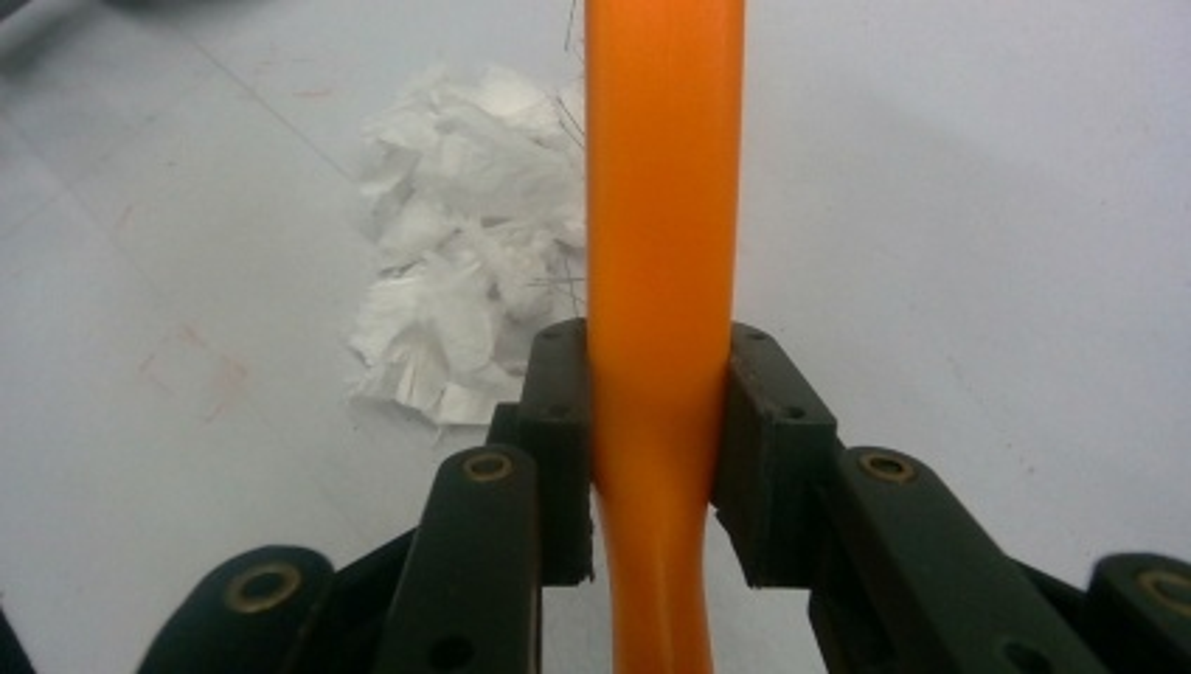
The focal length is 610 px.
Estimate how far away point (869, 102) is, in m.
0.247
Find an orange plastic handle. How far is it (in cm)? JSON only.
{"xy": [664, 43], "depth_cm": 7.8}
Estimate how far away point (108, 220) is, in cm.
27.7
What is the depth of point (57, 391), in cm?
24.7
